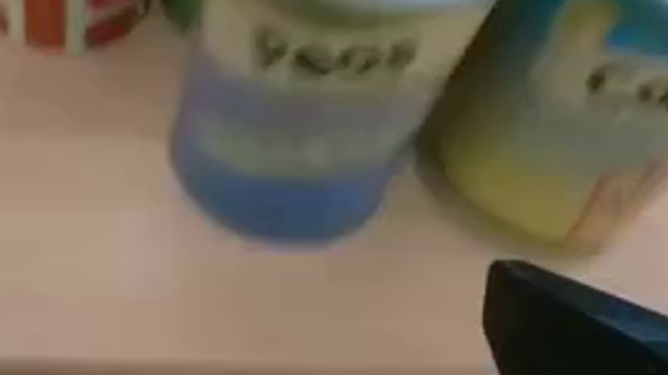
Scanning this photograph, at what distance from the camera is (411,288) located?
24.0cm

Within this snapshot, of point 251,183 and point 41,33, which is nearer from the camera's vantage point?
point 251,183

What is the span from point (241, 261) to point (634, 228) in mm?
123

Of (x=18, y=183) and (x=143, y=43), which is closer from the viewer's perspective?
(x=18, y=183)

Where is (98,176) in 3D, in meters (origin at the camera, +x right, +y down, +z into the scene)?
(-0.070, -0.003, 0.234)

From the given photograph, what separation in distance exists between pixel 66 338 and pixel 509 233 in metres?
0.126

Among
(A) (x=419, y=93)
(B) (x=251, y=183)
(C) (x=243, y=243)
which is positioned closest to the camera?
(A) (x=419, y=93)

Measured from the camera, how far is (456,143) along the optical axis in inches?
9.39

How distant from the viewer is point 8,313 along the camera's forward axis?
204 mm

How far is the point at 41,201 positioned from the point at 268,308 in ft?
0.235

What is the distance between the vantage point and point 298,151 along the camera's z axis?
0.633 feet

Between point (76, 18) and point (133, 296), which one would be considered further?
point (76, 18)

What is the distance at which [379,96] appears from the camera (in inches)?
7.06

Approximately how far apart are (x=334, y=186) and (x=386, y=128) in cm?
2.4

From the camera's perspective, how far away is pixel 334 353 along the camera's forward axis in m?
0.224

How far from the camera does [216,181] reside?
21.4 cm

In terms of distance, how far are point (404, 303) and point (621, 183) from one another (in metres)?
0.064

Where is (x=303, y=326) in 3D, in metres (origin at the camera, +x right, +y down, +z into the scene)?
(-0.009, 0.038, 0.226)

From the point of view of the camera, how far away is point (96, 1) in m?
0.242

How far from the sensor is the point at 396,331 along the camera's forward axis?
9.14 inches

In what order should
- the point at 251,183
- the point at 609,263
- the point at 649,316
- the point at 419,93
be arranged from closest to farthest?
the point at 649,316
the point at 419,93
the point at 251,183
the point at 609,263

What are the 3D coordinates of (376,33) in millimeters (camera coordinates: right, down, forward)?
(8, -30, 163)

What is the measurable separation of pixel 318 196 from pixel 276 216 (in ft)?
0.047
